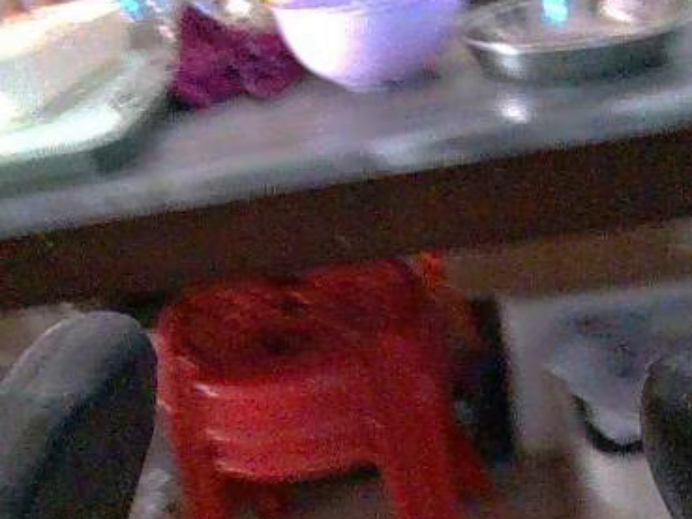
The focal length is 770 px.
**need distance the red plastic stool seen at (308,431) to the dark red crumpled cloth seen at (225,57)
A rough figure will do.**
About 35cm.

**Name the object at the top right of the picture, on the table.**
A shallow silver metal dish

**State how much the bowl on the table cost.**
The photo doesn't show what the bowl cost, so I can't tell.

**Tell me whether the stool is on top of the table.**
No, the stool is underneath the table.

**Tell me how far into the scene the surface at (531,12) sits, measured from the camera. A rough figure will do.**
About 59cm.

